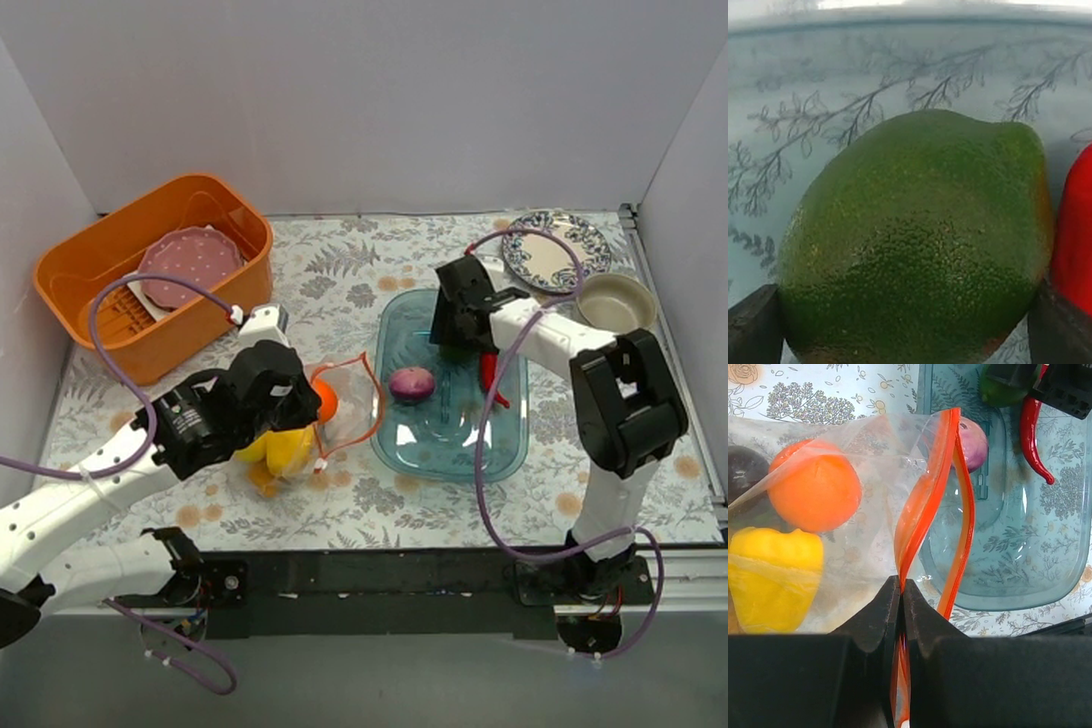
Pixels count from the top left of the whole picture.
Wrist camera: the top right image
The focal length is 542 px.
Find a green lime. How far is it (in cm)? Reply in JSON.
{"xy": [912, 253], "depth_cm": 11.6}
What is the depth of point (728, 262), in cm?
18.7
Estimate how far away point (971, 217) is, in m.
0.117
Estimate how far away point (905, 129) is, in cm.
12.8
